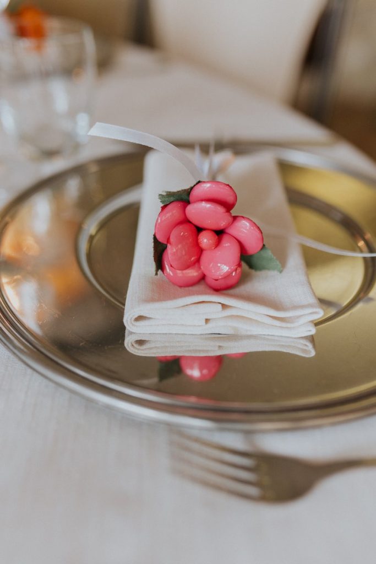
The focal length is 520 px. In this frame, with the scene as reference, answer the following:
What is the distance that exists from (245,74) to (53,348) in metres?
1.11

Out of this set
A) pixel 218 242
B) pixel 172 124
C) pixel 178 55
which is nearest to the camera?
pixel 218 242

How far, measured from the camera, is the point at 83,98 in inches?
29.4

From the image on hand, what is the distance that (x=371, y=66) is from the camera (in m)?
2.49

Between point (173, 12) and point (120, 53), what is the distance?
1.00 feet

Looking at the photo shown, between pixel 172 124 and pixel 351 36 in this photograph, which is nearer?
pixel 172 124

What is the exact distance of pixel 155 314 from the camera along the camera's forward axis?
0.41 m

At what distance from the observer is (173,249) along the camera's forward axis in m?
0.42

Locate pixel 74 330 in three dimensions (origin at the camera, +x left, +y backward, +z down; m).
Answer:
(0.09, -0.43, 0.04)

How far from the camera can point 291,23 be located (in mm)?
1202

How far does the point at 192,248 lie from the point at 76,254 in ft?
0.49

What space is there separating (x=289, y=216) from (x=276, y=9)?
85cm

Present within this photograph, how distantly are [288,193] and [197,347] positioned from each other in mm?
323

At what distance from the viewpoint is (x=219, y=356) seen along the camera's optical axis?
0.40 meters

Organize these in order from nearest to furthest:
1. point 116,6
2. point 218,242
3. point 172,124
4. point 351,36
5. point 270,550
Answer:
1. point 270,550
2. point 218,242
3. point 172,124
4. point 116,6
5. point 351,36

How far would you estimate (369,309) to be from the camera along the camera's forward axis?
0.46m

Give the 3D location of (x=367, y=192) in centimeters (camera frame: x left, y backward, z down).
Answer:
(-23, -66, -11)

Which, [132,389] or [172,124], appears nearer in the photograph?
[132,389]

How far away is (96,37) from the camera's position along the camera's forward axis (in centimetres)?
114

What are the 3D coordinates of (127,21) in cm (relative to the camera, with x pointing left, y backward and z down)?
(18, -157, -79)

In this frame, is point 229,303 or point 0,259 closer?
point 229,303

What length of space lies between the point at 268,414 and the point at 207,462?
0.17ft

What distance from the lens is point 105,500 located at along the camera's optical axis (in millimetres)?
321
